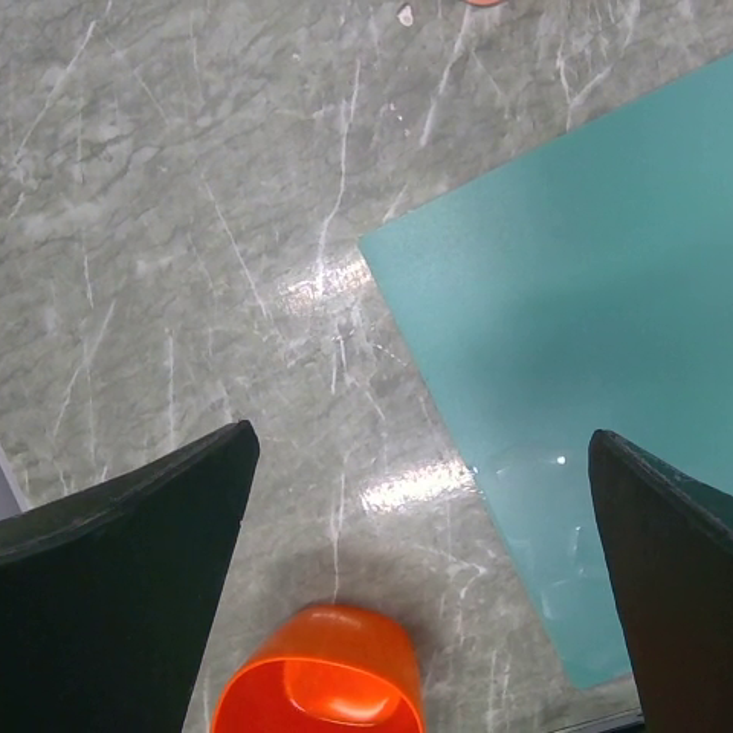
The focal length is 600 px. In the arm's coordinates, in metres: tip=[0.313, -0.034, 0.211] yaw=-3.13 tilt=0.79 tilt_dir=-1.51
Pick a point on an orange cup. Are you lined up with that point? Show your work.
Orange cup: pixel (368, 660)
Going straight down, the gripper lands at: (450, 370)
Offset right in the image ≈ -0.039 m
Offset up in the image ≈ -0.147 m
Image right, in the arm's axes = (cos(yaw), sin(yaw)) = (cos(-3.13), sin(-3.13)) = (-1.000, -0.012)
Image up, in the arm's axes = (-sin(yaw), cos(yaw)) = (0.012, -1.000)
Move = offset right × image right + offset up × image up = -0.039 × (-1.000, -0.012) + (-0.147) × (0.012, -1.000) = (0.037, 0.147) m
Target = tip + move = (0.313, -0.034) + (0.037, 0.147) = (0.350, 0.113) m
Distance to move = √(0.037² + 0.147²) = 0.152 m
Lined up (within 0.02 m)? 0.152 ≥ 0.02, so no
